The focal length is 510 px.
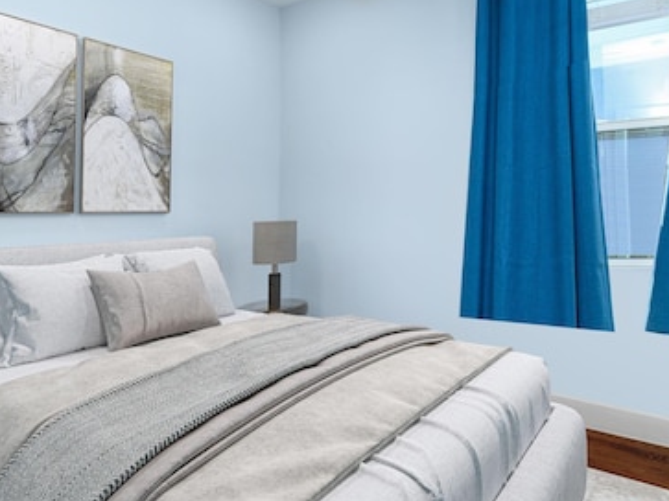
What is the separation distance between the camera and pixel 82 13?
2731mm

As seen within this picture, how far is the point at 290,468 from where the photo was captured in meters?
1.19

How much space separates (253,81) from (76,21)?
147cm

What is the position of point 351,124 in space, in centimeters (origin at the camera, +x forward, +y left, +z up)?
(383, -12, 97)

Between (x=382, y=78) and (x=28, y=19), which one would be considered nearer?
(x=28, y=19)

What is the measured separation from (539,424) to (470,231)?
146 cm

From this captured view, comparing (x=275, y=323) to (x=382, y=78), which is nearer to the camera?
(x=275, y=323)

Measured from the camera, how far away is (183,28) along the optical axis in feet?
10.9

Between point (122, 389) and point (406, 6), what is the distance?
3.09 meters

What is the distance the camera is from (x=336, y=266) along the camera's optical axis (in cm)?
397

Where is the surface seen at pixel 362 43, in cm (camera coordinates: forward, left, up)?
(371, -20, 157)

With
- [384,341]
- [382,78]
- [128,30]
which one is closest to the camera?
[384,341]

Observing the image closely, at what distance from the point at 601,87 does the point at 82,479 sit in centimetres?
307

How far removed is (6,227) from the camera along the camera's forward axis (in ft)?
8.35

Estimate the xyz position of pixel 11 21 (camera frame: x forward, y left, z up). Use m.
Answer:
(2.41, 1.65, 1.17)

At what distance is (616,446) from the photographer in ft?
9.47

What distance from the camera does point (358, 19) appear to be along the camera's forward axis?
3.72 m

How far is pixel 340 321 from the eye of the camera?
7.90 feet

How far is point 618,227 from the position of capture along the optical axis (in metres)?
2.93

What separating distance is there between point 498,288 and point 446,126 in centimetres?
110

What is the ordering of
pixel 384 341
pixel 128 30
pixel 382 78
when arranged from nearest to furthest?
1. pixel 384 341
2. pixel 128 30
3. pixel 382 78

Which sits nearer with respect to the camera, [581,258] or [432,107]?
[581,258]

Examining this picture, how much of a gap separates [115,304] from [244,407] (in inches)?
43.5
